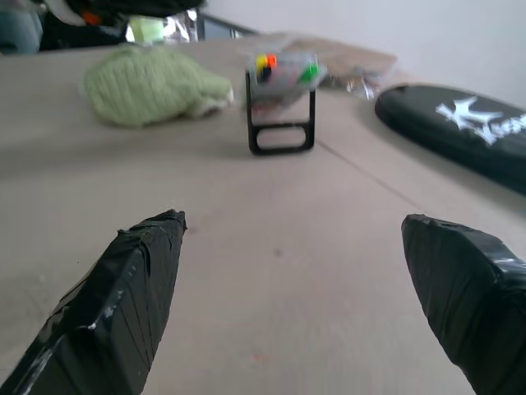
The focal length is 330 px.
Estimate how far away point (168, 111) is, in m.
0.383
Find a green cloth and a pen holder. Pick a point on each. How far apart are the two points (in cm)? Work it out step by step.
Green cloth: pixel (140, 86), depth ≈ 36.6 cm
Pen holder: pixel (307, 127), depth ≈ 34.4 cm
Difference in the image plane ≈ 19.4 cm
Depth difference = 36.6 - 34.4 = 2.2 cm
Distance = √(difference in the image plane² + depth difference²) = √(19.4² + 2.2²) = 19.5 cm
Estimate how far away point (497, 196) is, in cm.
30.7
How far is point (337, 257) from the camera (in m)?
0.233
